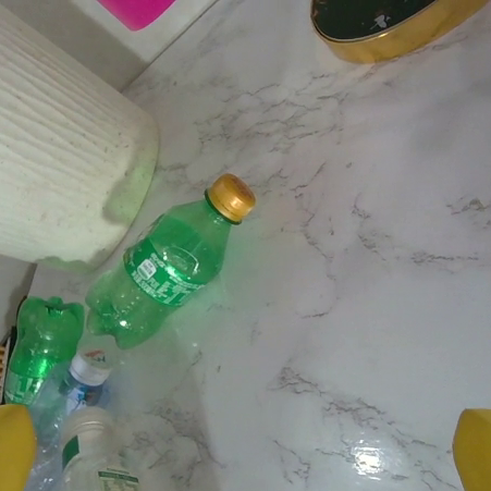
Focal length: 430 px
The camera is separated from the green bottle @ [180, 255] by 285 mm.
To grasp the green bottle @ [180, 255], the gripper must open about 51 mm.
